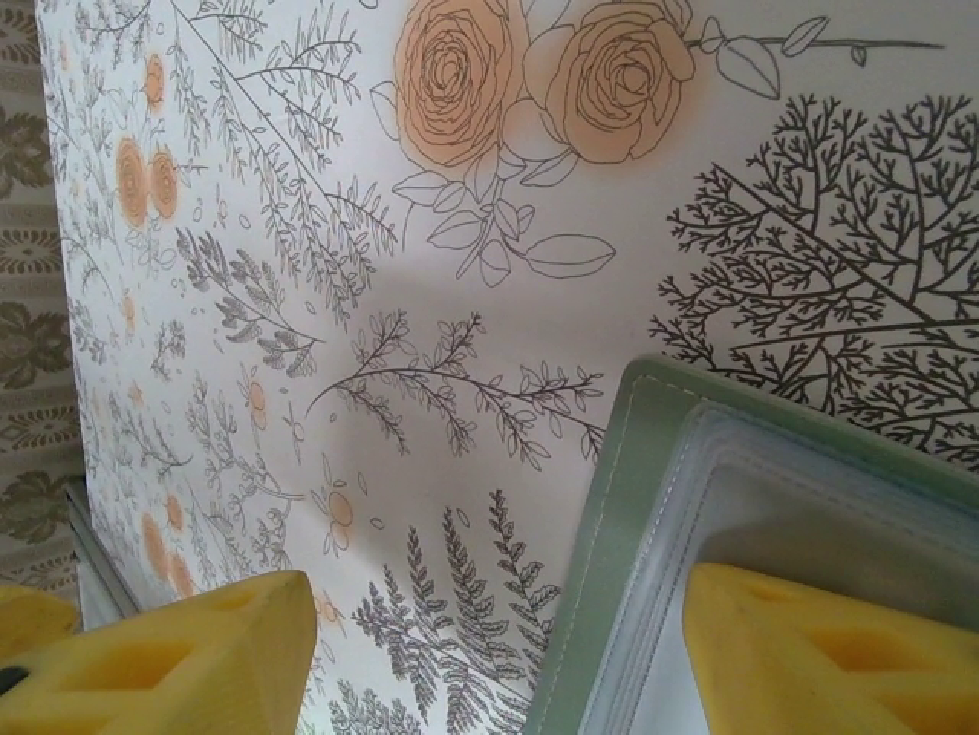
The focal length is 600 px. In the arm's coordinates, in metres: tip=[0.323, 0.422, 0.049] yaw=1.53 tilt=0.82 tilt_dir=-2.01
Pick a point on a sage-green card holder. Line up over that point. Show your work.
Sage-green card holder: at (725, 473)
Going straight down, the gripper lands at: (605, 536)
Gap right in the picture ~ 0.023 m
Gap up in the picture ~ 0.018 m
Picture right, in the arm's axes = (cos(yaw), sin(yaw)) = (cos(1.53), sin(1.53)) = (0.041, 0.999)
Picture up, in the arm's axes = (-sin(yaw), cos(yaw)) = (-0.999, 0.041)
Move = gap right * picture right + gap up * picture up = 0.023 * (0.041, 0.999) + 0.018 * (-0.999, 0.041) = (-0.017, 0.024) m
New position = tip + move = (0.323, 0.422) + (-0.017, 0.024) = (0.306, 0.446) m
Length of the move = sqrt((-0.017)**2 + 0.024**2) = 0.029 m
Lined up to begin with (within 0.02 m)? 0.029 >= 0.02, so no
